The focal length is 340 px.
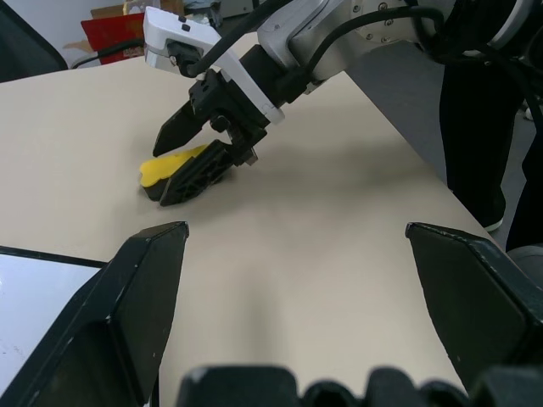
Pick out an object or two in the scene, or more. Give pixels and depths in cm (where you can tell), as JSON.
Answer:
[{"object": "eraser", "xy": [165, 169], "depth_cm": 29.4}, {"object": "red box", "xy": [114, 30]}]

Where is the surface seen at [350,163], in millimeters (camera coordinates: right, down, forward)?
(74, -37, 310)

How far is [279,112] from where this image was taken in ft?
0.811

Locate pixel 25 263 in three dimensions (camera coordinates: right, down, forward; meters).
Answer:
(-0.138, 0.034, 0.188)

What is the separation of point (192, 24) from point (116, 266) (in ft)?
0.689

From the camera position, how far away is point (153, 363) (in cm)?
7.4

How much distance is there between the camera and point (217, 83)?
9.50 inches

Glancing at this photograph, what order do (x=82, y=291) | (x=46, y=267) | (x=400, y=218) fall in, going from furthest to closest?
(x=400, y=218)
(x=46, y=267)
(x=82, y=291)

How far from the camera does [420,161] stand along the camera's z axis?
0.303 m

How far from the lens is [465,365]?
7.5cm

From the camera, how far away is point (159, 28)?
0.209 metres

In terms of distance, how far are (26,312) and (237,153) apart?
16.8 centimetres

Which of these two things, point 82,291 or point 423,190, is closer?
point 82,291

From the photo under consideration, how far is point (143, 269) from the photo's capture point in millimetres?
70

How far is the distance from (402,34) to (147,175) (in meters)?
0.229

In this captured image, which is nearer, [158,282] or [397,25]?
[158,282]

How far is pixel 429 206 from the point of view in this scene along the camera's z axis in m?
0.265
